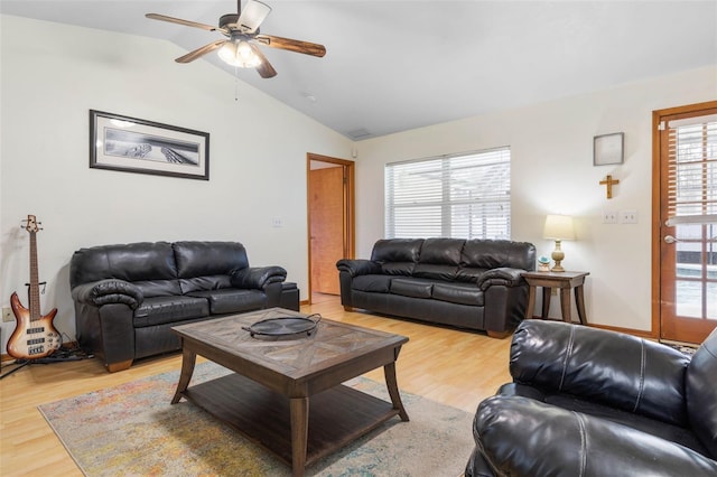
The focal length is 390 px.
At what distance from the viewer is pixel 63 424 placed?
212 centimetres

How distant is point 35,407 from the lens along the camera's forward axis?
236 centimetres

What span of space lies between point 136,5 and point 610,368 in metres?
4.15

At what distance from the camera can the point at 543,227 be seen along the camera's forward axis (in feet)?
13.9

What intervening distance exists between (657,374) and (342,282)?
386cm

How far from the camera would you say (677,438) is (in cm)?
117

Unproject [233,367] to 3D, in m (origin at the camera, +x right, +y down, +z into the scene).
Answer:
(-0.61, 0.64, 1.90)

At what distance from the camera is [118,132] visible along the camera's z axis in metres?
3.73

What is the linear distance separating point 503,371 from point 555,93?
2.91 metres

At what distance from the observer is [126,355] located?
294 cm

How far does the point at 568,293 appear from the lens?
362 cm

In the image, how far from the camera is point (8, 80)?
316cm

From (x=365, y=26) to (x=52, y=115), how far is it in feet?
9.34

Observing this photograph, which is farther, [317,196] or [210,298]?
[317,196]

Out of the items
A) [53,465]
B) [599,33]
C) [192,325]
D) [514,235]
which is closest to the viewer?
[53,465]

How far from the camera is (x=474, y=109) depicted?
459 centimetres

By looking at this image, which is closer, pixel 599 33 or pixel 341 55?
pixel 599 33

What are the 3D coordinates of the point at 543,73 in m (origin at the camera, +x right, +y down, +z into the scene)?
(1.77, -1.58, 3.70)

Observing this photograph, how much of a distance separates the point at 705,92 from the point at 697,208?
1009 millimetres

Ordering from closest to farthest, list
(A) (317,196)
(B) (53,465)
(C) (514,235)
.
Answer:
(B) (53,465), (C) (514,235), (A) (317,196)

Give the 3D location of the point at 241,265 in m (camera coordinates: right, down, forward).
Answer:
(-1.30, 0.31, 4.29)

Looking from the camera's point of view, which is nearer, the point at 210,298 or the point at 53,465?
the point at 53,465

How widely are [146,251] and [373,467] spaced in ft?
9.74
